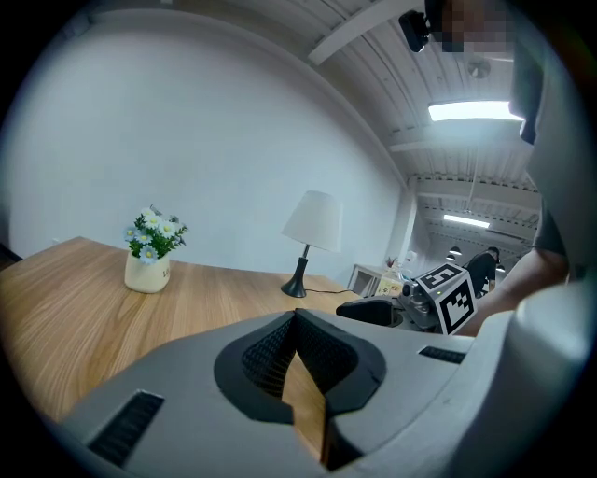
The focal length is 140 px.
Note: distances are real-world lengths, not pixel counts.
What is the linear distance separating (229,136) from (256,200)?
52.6 cm

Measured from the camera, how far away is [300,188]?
122.0cm

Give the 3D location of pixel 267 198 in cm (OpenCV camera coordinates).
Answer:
(-23.5, -30.0, 108.9)

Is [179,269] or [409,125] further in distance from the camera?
[409,125]

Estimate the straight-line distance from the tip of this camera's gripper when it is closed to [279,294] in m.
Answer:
0.37

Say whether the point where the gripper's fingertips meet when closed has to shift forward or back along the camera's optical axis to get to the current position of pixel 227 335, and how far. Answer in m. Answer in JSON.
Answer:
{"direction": "back", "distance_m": 0.042}

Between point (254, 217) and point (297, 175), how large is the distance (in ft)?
1.73

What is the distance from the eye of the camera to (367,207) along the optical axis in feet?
5.92

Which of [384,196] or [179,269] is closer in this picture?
[179,269]

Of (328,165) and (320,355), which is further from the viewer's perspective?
(328,165)

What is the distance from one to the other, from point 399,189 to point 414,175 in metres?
0.61

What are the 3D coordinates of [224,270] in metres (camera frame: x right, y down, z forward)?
(-0.267, 0.127, 0.479)

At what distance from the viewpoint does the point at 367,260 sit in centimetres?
208.7

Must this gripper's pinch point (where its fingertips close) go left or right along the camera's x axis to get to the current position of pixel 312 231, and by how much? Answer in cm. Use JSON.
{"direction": "right", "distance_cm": 3.7}

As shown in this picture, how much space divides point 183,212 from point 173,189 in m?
0.17

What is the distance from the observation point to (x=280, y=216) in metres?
1.18

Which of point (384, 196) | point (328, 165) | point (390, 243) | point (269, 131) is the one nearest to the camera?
point (269, 131)

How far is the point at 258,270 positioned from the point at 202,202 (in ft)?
2.29

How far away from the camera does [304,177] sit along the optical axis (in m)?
1.21

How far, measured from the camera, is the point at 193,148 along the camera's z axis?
2.420 feet

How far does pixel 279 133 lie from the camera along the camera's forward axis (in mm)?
1008

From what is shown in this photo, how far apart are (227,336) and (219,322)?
270mm

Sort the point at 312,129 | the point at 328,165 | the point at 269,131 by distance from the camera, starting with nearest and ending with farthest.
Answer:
the point at 269,131 < the point at 312,129 < the point at 328,165

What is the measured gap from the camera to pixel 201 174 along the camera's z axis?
0.81 m

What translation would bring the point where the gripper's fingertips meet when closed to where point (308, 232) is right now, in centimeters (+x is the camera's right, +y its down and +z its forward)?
(2.6, -6.2, 29.5)

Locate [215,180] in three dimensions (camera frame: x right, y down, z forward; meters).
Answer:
(-0.570, -0.387, 0.865)

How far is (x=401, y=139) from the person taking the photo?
59.04 inches
